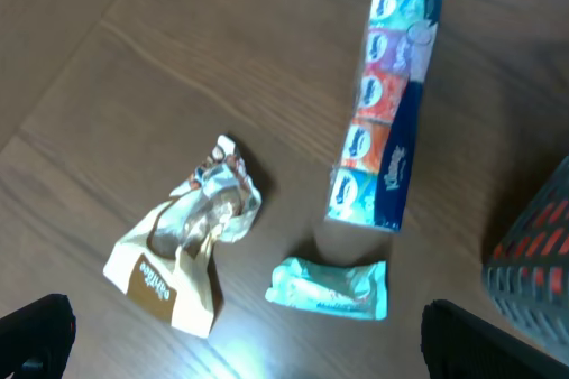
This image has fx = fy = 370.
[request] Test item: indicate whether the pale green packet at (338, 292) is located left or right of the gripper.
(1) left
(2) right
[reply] (2) right
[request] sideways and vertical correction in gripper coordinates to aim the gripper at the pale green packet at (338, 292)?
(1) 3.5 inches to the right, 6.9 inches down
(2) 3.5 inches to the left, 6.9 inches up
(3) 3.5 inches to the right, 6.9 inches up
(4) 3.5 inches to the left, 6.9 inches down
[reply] (1) 3.5 inches to the right, 6.9 inches down
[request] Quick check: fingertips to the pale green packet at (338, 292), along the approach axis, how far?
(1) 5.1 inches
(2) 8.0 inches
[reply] (2) 8.0 inches
